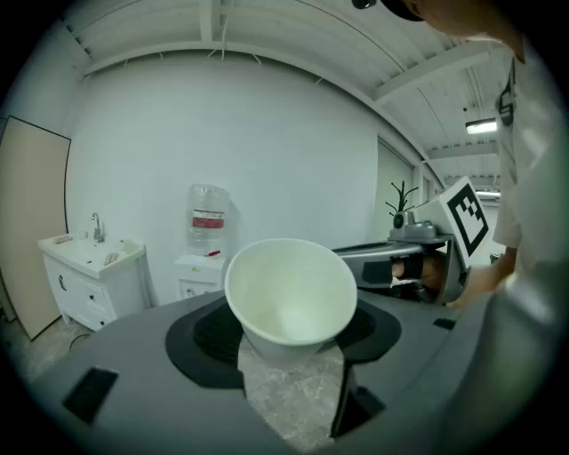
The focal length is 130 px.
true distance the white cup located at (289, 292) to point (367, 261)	2.8 inches
